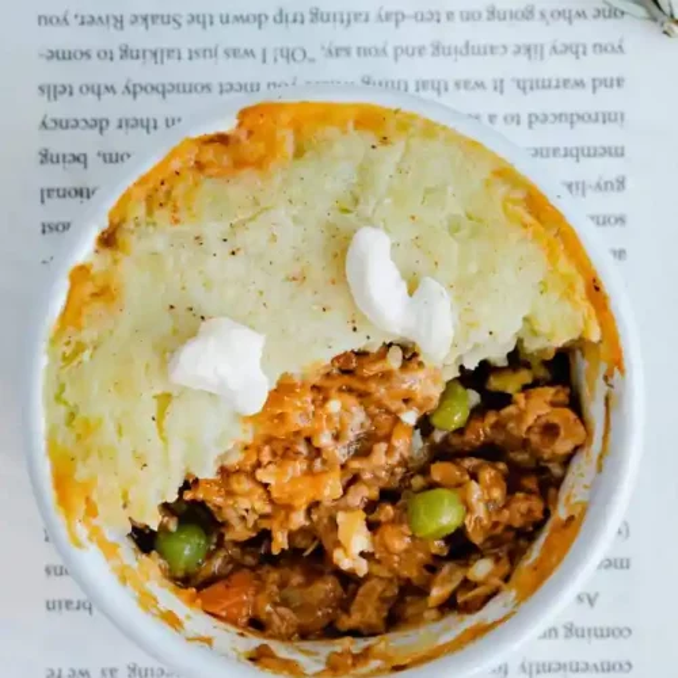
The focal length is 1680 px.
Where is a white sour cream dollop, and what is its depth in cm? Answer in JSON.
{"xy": [395, 296], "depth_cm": 24.7}
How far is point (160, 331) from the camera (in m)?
0.251
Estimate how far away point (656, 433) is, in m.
0.300
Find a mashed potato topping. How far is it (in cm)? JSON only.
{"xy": [285, 282], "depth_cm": 25.2}
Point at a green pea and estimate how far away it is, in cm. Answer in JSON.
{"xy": [435, 513], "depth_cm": 26.1}
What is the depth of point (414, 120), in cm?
25.7
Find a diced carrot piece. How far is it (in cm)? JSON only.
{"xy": [231, 598], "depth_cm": 26.9}
